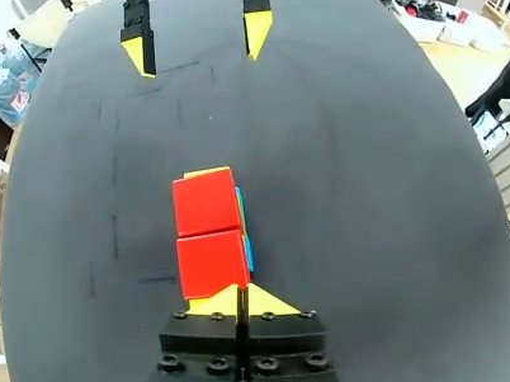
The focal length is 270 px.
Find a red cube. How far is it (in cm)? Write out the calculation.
Location: (211, 259)
Opposite edges: (179, 270), (246, 259)
Span in pixels = √((246 − 179)² + (270 − 259)²) = 68 px
True span ≈ 3.1 cm
Distance = focal length × true span / span in pixels = 270 × 3.1 / 68 = 12.3 cm
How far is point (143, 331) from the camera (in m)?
0.212
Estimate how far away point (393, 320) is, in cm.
19.5
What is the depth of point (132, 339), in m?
0.209
